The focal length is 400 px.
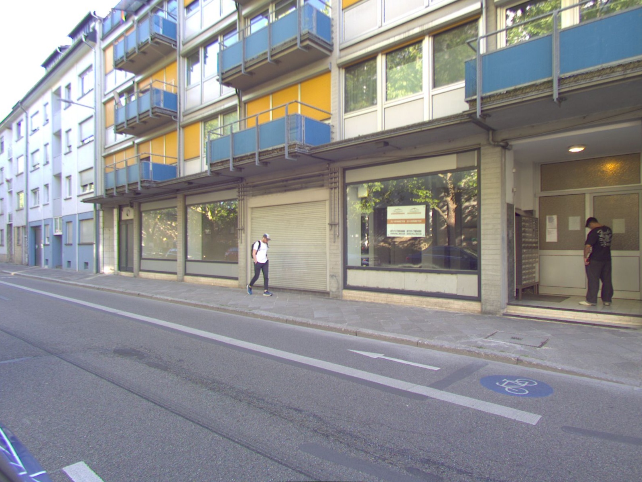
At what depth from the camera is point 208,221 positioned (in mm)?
21186

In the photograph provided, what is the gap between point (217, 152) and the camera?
460 inches

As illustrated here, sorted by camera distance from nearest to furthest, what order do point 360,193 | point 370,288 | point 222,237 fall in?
point 370,288 → point 360,193 → point 222,237

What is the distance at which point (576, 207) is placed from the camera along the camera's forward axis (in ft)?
29.6

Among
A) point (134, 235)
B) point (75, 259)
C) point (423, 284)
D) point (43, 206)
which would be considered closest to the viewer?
point (423, 284)

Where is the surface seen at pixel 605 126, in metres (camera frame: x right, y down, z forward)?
(4.89, -1.92, 6.87)

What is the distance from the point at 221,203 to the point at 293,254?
14.7 feet

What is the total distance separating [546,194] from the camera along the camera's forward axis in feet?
30.9

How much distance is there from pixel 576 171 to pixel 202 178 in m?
10.5

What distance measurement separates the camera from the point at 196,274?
49.3 ft

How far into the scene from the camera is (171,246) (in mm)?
19606

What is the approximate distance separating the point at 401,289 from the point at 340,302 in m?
1.65

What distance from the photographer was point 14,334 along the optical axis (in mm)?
7150

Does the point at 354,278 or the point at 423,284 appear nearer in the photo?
the point at 423,284

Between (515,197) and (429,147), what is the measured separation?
6.67 feet

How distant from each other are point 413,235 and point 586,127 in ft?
12.4

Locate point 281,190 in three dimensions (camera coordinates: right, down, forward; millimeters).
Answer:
(-1174, -1465, 11953)

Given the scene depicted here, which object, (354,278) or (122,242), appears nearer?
(354,278)

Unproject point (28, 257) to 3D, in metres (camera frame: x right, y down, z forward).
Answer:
(-22.88, 1.25, 31.42)

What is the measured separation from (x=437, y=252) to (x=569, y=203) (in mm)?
5731

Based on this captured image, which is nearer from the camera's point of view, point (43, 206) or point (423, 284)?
point (423, 284)

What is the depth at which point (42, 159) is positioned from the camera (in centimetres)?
2884

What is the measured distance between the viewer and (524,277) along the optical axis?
820 cm
